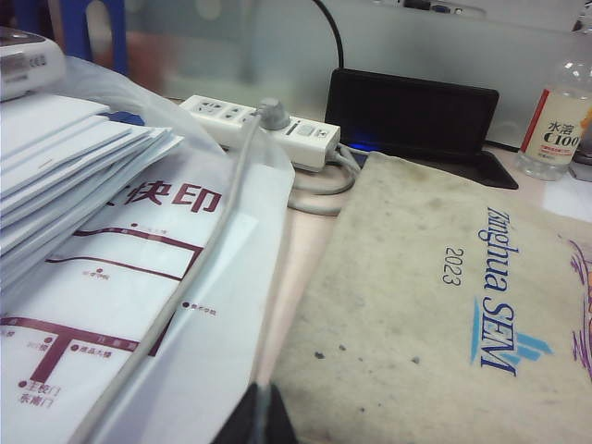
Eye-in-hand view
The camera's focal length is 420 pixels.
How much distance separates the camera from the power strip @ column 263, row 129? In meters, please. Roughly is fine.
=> Maybe 0.46 meters.
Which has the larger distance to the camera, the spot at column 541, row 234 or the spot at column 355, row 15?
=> The spot at column 355, row 15 is further away.
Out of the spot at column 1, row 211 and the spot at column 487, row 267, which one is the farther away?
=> That would be the spot at column 487, row 267.
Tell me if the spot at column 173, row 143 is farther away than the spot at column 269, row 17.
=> no
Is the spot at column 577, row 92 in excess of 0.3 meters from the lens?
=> yes
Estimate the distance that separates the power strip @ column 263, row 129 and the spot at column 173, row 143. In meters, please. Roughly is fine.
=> It comes to 0.13 meters.
